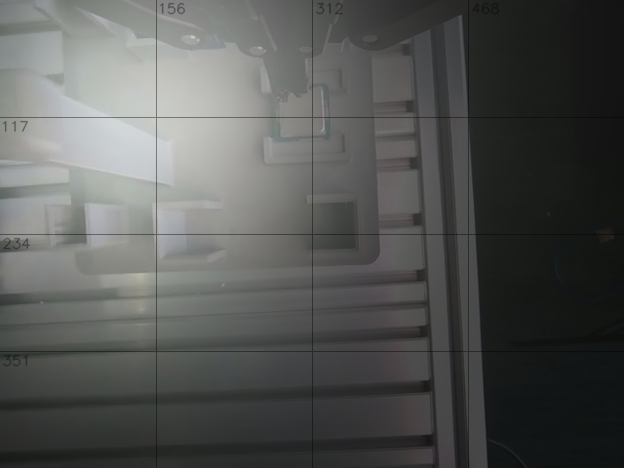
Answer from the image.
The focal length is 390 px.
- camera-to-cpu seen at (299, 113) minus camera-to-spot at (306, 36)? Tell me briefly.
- 15.0 cm, approximately.
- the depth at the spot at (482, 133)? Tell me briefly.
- Depth: 110.4 cm.
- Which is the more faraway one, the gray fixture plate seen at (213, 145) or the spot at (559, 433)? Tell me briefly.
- I think the spot at (559, 433).
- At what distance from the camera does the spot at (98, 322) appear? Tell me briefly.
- 28.4 cm, roughly.
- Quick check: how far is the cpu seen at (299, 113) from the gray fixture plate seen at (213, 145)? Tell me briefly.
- Somewhere around 6.6 cm.
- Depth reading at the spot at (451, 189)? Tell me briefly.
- About 27.3 cm.
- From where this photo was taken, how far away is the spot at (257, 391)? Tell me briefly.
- It's roughly 28.3 cm from the lens.
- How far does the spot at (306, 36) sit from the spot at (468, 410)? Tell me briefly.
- Looks like 27.5 cm.
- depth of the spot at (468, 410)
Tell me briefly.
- Maybe 27.4 cm.
